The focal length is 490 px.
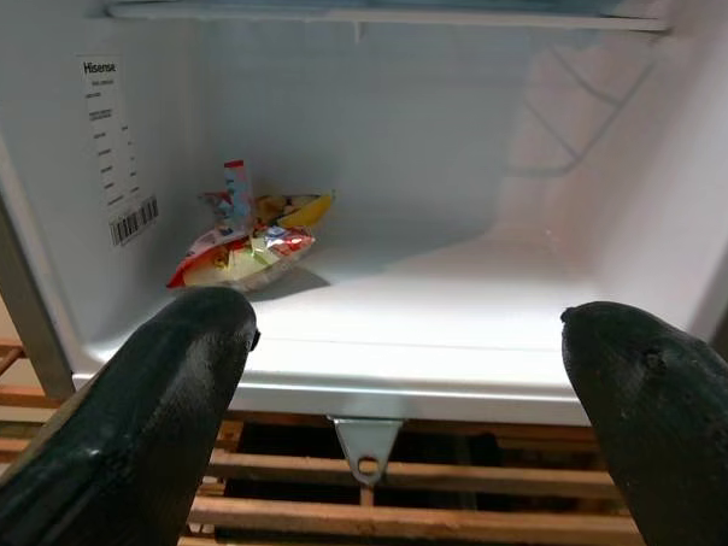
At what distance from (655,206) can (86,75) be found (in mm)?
345

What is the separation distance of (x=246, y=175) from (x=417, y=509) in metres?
0.265

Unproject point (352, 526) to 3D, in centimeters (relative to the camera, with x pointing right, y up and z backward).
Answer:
(-0.6, -13.9, -27.1)

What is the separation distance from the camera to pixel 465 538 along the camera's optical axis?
0.908 feet

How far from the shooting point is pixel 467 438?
295 mm

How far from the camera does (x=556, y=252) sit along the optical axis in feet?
1.365

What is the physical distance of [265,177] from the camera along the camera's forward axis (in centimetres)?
41.1

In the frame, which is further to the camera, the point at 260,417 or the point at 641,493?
the point at 260,417

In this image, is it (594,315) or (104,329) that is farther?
(104,329)

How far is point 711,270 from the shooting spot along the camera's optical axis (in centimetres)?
24.8

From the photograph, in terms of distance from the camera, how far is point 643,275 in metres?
0.306

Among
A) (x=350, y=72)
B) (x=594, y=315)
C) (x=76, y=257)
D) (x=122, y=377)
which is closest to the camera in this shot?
(x=122, y=377)

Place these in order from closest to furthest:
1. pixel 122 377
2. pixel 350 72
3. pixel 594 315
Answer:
pixel 122 377 → pixel 594 315 → pixel 350 72

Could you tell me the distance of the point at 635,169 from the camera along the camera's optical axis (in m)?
0.319

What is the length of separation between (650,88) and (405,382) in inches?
9.35

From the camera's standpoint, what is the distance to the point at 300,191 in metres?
0.418

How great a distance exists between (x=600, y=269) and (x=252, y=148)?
0.287 m

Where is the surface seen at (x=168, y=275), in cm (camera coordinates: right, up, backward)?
(-14.0, -0.2, -35.0)

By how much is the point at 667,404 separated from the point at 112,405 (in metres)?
0.075

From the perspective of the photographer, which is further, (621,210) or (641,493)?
(621,210)

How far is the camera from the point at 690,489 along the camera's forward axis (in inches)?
2.59

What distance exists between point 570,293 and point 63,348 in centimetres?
34.1

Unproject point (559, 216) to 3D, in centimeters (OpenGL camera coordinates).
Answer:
(16.9, 4.9, -42.1)
